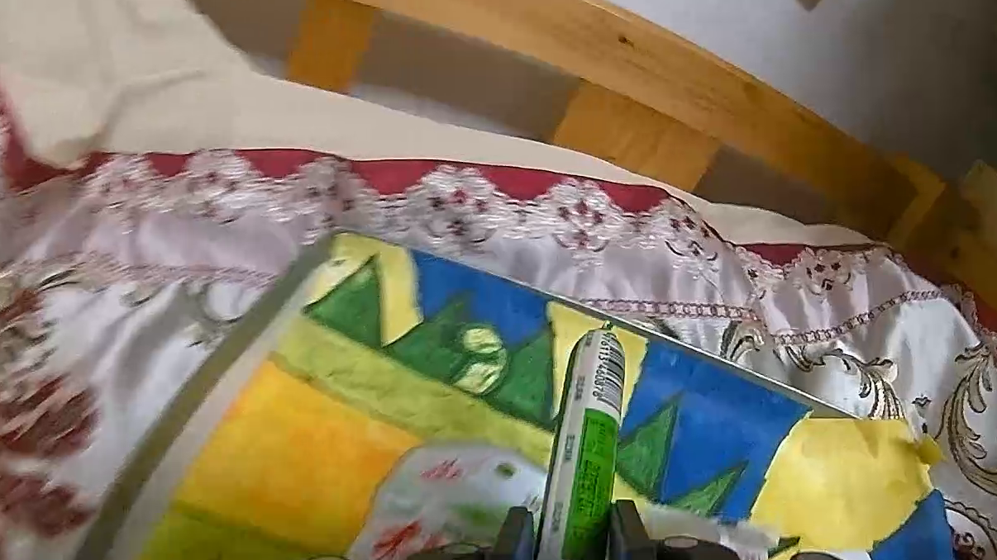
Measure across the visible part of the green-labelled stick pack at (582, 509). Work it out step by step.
Physical span ≈ 1.5 cm
Opposite edges: (543, 503), (607, 513)
Span in pixels = √((607 − 543)² + (513 − 503)²) = 65 px
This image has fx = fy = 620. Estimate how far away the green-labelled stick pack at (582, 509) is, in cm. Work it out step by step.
Distance from the camera = focal length × physical span / span in pixels = 620 × 1.5 / 65 = 14.3 cm
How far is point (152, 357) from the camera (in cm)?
23.0
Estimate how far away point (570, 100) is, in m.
0.39
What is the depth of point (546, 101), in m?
0.39
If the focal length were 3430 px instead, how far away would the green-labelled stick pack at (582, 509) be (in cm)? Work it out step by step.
Distance from the camera = focal length × physical span / span in pixels = 3430 × 1.5 / 65 = 79.2 cm
